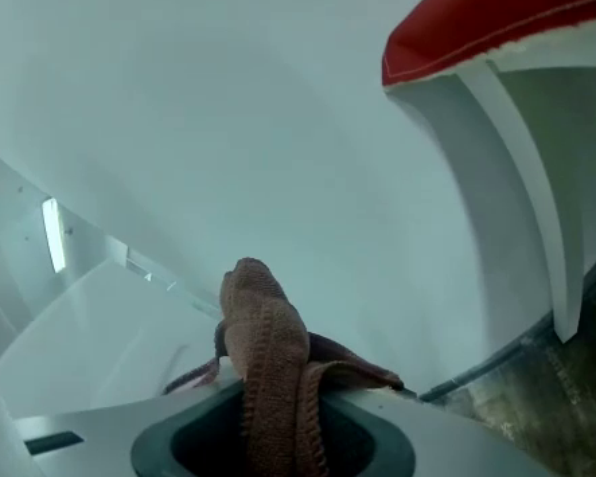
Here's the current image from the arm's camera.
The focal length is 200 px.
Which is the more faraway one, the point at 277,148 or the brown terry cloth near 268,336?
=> The point at 277,148.
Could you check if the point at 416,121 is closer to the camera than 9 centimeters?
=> Nope.
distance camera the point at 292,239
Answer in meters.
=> Approximately 0.271 meters.
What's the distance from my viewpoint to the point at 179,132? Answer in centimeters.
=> Approximately 21.4 centimeters.
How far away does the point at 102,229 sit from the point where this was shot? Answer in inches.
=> Approximately 10.7 inches.
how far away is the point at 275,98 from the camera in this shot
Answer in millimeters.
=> Approximately 201 millimeters.
